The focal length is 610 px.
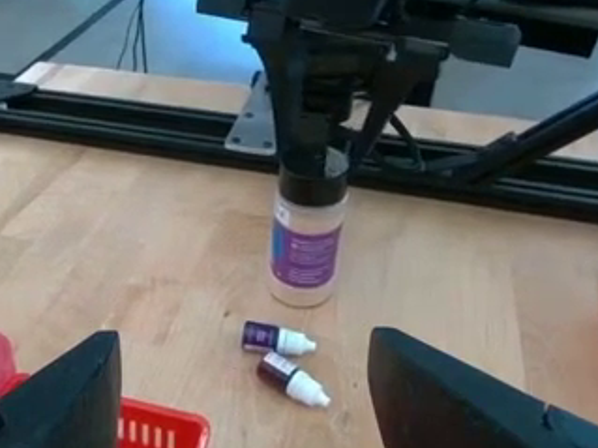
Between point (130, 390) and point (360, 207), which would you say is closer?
point (130, 390)

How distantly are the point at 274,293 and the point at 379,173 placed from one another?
17.6 centimetres

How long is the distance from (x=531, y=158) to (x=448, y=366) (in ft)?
1.610

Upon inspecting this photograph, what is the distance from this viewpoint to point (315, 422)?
14.73 inches

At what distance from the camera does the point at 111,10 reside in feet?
10.703

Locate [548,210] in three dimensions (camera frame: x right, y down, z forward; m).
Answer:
(0.208, -0.010, 0.565)

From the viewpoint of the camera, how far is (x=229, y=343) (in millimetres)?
416

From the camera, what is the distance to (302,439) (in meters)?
0.363

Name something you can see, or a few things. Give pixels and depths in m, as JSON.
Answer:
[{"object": "spice jar", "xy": [304, 248], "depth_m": 0.418}]

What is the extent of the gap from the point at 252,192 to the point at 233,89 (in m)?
0.206

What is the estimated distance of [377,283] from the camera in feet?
1.575

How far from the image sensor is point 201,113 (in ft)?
2.050

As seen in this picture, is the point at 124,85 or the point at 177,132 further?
the point at 124,85

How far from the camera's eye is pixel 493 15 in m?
0.810

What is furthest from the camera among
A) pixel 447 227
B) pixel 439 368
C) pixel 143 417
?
pixel 447 227

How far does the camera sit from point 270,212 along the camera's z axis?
53.9 cm

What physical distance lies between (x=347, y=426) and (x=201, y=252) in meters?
0.186

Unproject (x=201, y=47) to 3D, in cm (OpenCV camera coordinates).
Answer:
(-46.7, -83.5, 286.9)
